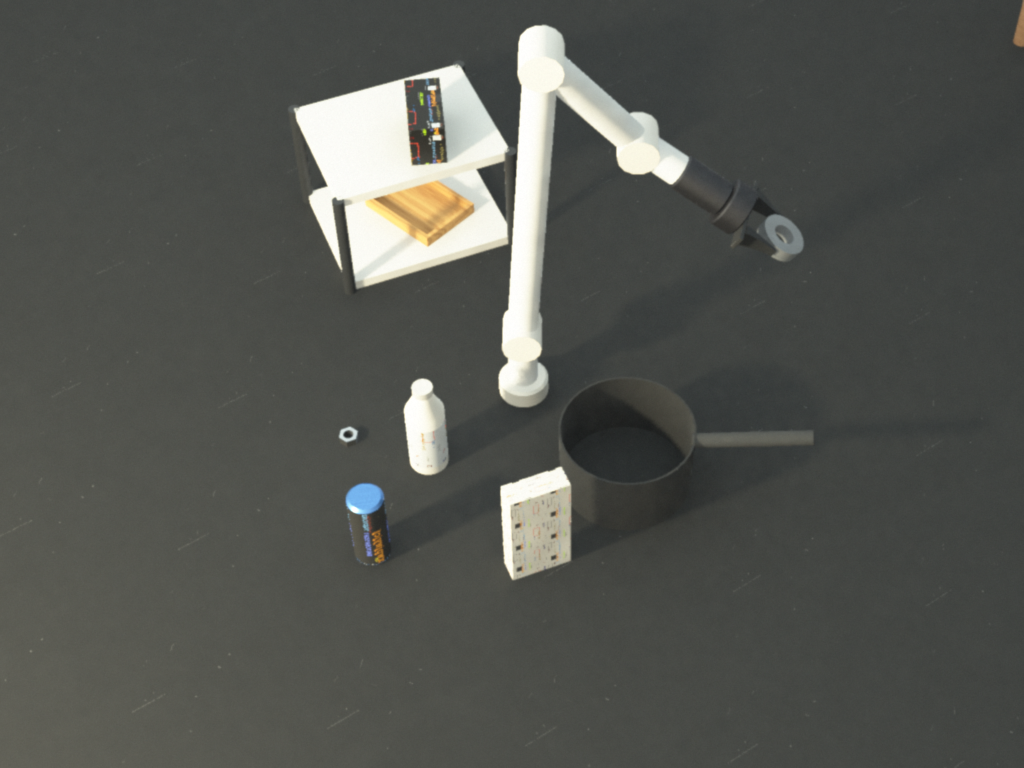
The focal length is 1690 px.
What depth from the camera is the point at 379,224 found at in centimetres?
287.0

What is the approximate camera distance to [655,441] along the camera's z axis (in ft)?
8.428

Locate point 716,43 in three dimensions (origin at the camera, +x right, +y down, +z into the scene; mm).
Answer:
(386, -642, 3186)

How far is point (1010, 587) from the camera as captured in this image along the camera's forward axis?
2.389m

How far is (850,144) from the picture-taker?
299.5 centimetres

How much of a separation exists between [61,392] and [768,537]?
1.124 m

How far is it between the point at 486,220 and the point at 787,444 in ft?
2.411

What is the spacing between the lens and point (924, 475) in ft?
8.266

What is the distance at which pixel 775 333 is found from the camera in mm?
2710

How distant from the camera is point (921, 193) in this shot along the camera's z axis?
2.910 m

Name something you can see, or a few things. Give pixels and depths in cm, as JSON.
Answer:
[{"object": "can", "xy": [368, 523], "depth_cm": 235.8}, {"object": "bottle", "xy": [426, 429], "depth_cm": 246.2}]

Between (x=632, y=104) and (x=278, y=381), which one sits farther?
(x=632, y=104)

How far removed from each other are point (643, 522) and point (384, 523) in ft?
1.241

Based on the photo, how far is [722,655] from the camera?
2.329m

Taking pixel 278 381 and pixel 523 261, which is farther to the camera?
pixel 278 381

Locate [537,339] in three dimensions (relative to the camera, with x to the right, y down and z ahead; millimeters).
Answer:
(38, -66, 2517)

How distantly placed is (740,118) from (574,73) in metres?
0.944
